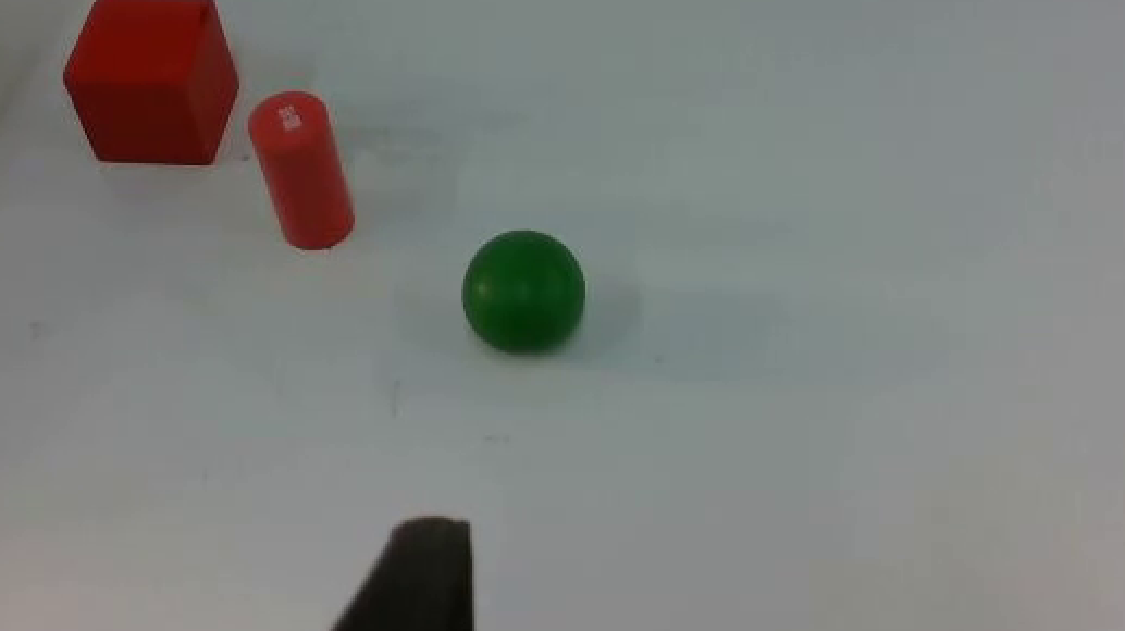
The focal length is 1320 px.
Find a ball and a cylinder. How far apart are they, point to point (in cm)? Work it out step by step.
Ball: pixel (525, 292), depth ≈ 45.4 cm
Cylinder: pixel (299, 166), depth ≈ 47.8 cm
Gap across the image ≈ 9.3 cm
Depth gap = 47.8 − 45.4 = 2.4 cm
Distance = √(gap across the image² + depth gap²) = √(9.3² + 2.4²) = 9.6 cm
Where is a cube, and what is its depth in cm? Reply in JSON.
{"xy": [151, 79], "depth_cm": 50.8}
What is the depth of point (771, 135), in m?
0.542
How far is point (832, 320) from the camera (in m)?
0.480
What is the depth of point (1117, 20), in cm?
57.6
